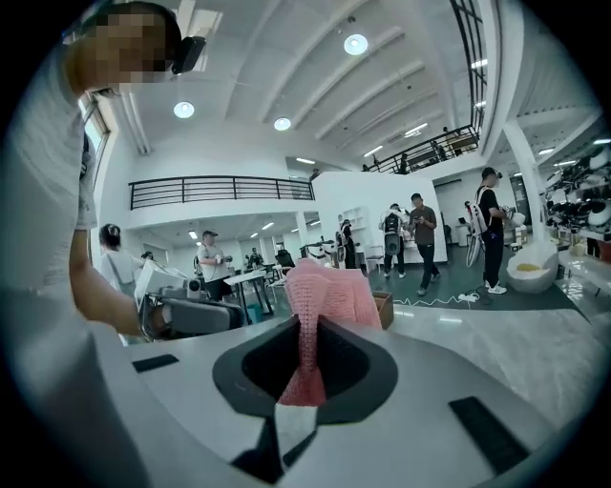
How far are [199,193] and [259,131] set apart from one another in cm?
319.8

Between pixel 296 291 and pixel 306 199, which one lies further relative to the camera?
pixel 306 199

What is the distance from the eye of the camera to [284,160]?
489.6cm

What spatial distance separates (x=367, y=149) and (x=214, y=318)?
7436 millimetres

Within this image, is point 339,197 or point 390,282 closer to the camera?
point 390,282

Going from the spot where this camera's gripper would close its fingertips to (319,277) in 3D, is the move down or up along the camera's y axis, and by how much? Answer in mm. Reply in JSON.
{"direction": "up", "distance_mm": 27}

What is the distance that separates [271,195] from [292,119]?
10.140 ft

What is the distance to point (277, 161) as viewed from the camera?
15.654ft

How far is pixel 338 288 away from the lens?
0.113 m

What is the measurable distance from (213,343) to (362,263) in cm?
418.7

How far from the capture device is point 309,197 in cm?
540.6

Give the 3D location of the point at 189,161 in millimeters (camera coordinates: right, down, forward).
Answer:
(-3457, -2448, 3164)

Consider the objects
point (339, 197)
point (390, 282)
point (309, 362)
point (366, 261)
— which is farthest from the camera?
point (339, 197)

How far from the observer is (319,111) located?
4103 millimetres

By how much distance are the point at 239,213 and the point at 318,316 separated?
14.599ft

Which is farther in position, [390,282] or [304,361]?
[390,282]

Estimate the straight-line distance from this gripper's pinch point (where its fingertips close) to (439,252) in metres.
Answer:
3.966

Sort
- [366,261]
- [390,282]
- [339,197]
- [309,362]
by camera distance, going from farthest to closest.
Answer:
[339,197], [366,261], [390,282], [309,362]

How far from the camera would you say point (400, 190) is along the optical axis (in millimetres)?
3148

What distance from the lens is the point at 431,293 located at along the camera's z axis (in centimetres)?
179.2

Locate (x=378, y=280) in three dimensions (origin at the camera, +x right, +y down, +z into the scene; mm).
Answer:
(1561, 792, 2922)

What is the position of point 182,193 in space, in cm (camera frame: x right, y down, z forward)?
(-342.1, -139.9, 310.1)

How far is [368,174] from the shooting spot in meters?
3.718

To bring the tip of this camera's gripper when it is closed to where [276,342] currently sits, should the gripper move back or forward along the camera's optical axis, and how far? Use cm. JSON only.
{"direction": "back", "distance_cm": 3.5}

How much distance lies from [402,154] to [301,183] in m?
3.807

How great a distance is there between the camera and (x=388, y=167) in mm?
4509

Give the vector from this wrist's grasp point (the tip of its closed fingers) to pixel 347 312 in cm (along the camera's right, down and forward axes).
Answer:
(4.1, 0.3, 0.4)
